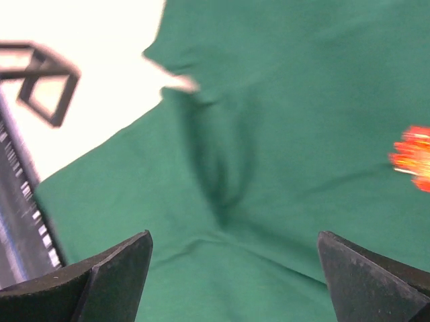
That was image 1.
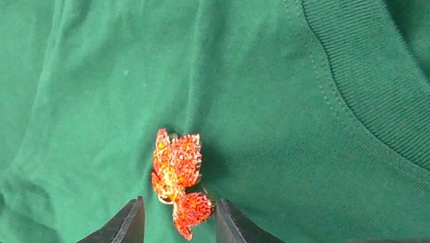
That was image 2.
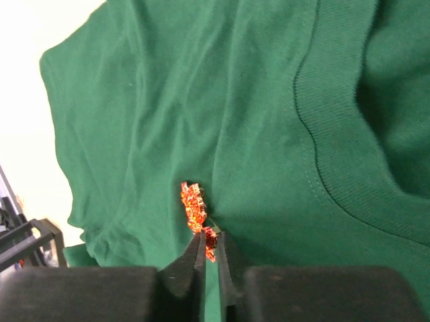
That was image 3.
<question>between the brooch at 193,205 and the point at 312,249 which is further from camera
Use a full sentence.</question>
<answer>Between the brooch at 193,205 and the point at 312,249, the more distant from the lens is the brooch at 193,205.</answer>
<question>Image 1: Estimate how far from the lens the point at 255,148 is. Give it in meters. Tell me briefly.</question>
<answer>The depth at the point at 255,148 is 0.246m.</answer>
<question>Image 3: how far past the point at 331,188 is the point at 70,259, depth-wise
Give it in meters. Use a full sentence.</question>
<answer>Relative to the camera, the point at 70,259 is deeper than the point at 331,188 by 0.149m.</answer>
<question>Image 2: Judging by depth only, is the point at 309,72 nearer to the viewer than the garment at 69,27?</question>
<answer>yes</answer>
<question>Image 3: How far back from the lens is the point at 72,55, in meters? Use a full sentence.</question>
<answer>The camera sees the point at 72,55 at a depth of 0.267m.</answer>
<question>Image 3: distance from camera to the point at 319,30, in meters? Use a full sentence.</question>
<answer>In camera coordinates, the point at 319,30 has a depth of 0.111m.</answer>
